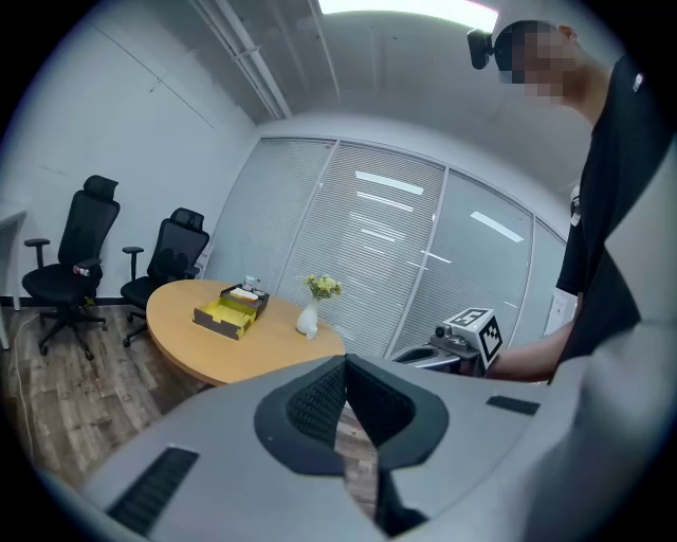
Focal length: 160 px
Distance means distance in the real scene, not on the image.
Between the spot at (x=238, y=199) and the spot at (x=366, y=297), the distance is 1.7 metres.
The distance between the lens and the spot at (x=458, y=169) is 1.1 metres.
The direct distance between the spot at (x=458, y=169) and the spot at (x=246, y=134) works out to 2.5 metres.
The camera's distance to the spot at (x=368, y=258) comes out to 1.3 metres.
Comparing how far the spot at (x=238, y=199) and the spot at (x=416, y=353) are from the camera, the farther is the spot at (x=238, y=199).
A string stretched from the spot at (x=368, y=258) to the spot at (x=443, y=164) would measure 1.2 metres.
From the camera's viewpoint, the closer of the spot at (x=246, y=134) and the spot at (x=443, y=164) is the spot at (x=443, y=164).
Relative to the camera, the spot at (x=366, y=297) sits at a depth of 1.2 metres.
